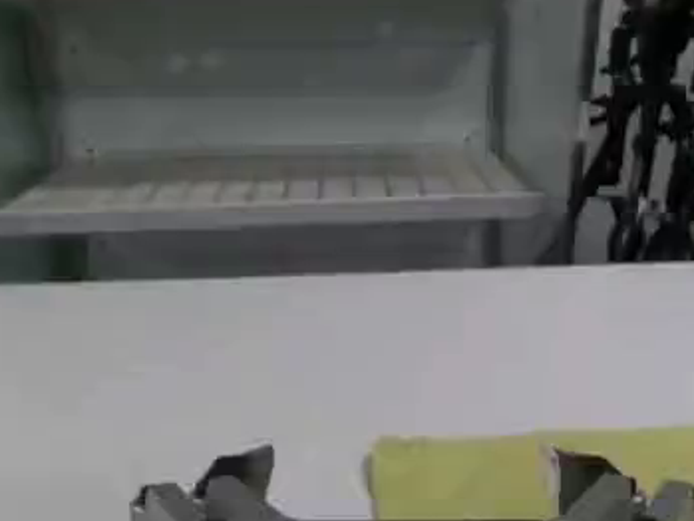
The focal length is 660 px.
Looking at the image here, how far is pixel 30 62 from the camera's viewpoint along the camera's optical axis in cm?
130.8

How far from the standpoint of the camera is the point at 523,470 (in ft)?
1.178

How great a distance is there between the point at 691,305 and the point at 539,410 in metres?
0.229

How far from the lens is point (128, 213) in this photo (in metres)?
1.048

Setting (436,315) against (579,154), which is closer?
(436,315)

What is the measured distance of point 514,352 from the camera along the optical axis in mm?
488

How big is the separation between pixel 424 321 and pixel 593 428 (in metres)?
0.178

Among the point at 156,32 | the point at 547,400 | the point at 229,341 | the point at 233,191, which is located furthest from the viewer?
the point at 156,32

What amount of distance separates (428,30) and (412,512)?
1.179 m

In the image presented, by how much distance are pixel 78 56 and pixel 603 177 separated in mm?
1084

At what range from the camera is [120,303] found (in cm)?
58.3

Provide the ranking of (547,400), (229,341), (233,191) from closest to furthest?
(547,400) < (229,341) < (233,191)

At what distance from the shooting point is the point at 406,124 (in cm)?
140.6

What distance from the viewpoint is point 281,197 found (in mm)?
1088

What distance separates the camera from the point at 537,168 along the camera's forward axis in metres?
1.095

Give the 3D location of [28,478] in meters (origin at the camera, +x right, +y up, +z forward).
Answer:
(-0.180, -0.123, 0.369)

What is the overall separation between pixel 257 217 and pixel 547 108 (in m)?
0.494

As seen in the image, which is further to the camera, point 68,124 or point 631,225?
point 68,124

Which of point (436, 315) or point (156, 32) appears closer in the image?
point (436, 315)

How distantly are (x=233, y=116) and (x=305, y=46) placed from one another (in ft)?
0.667

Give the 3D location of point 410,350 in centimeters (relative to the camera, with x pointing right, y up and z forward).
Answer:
(4.9, -6.9, 49.5)

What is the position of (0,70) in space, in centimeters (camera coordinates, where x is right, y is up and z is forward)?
(-61.6, 33.7, 120.9)

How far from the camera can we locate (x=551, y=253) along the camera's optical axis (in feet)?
3.472
